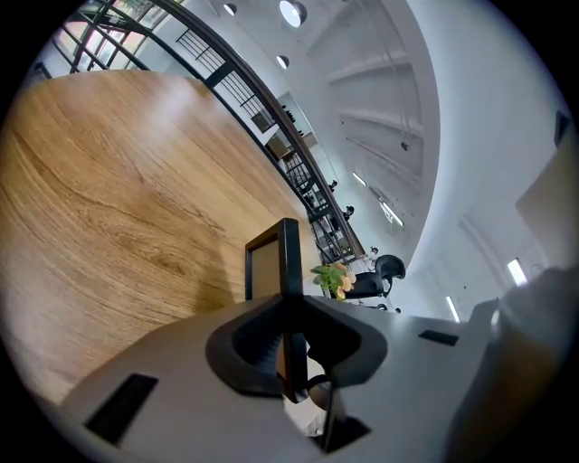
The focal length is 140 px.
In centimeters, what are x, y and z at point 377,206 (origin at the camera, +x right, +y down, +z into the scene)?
(364.2, -97.4, 505.2)

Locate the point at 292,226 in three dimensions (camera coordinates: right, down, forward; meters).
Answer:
(0.002, -0.003, 0.118)

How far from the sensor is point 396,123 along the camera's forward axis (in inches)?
87.96

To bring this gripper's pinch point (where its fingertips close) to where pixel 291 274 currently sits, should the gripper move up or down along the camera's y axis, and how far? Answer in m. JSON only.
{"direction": "up", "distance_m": 0.018}

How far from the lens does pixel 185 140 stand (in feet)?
0.676

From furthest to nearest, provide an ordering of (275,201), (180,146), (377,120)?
(377,120) → (275,201) → (180,146)

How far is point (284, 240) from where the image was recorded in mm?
112

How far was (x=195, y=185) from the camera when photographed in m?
0.198

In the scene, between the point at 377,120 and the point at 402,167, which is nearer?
the point at 377,120

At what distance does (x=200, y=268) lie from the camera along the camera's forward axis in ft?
0.501

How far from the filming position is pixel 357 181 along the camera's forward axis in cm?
555.1

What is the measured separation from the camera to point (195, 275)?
143mm

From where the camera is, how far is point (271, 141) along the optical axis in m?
4.551

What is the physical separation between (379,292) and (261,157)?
3.193 ft

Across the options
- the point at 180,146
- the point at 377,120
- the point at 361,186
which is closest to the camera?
the point at 180,146

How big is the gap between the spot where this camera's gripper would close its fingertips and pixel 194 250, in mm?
142

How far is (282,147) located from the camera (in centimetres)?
487.2

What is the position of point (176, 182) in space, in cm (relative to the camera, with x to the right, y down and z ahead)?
(-17.1, -7.3, 16.6)

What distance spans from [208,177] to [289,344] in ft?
0.947

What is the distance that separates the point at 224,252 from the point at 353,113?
5.419 metres

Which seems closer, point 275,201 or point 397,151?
point 275,201

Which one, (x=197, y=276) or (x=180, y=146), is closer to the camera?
(x=197, y=276)

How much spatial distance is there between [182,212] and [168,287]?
102mm

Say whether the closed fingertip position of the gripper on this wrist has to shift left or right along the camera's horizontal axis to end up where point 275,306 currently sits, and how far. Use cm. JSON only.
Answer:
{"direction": "left", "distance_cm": 1.8}

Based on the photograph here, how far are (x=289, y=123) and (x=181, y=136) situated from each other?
676mm

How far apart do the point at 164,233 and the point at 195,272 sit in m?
0.060

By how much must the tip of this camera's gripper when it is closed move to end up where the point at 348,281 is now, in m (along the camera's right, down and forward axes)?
(0.136, 0.073, 0.197)
